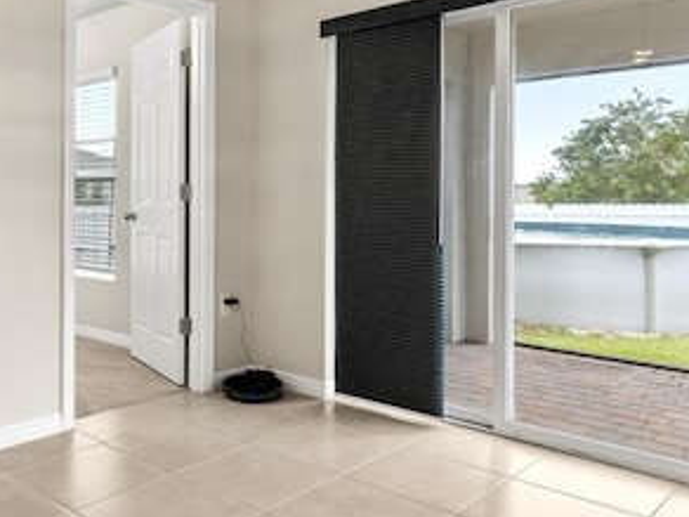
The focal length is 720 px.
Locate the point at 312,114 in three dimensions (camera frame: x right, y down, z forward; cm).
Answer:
(-19, -80, 397)

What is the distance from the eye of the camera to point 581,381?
3508mm

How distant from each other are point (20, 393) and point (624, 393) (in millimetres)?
2642

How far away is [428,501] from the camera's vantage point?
2.74 m

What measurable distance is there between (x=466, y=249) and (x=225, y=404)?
145 cm

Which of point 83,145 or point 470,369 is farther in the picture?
point 83,145

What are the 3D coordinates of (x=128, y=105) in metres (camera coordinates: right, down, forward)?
(-1.56, -1.10, 4.95)

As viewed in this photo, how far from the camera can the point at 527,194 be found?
11.4ft

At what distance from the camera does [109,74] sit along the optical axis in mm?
5043

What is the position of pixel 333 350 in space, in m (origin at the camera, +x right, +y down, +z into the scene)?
(-0.08, 0.49, 4.02)

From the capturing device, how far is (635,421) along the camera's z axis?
3409 mm

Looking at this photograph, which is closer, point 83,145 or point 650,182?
point 650,182

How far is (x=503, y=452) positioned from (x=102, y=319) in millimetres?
3116

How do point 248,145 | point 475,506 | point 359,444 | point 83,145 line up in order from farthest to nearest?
point 83,145
point 248,145
point 359,444
point 475,506

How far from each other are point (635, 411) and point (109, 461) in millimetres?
2248

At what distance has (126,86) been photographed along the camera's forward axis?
16.3ft

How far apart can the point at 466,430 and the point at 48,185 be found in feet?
7.30

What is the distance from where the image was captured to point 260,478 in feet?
9.30

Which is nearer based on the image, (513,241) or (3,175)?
(3,175)

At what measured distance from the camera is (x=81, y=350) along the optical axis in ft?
15.9

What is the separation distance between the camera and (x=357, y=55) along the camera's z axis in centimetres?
379

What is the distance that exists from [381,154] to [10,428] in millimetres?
2195

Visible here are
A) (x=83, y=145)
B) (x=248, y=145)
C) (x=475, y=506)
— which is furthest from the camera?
(x=83, y=145)
